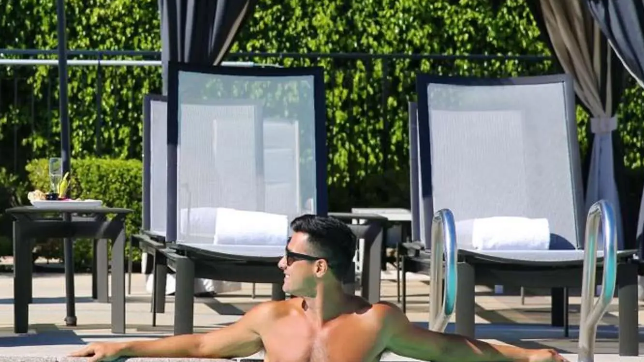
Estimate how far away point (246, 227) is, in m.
7.156
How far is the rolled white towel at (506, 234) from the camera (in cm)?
711.7
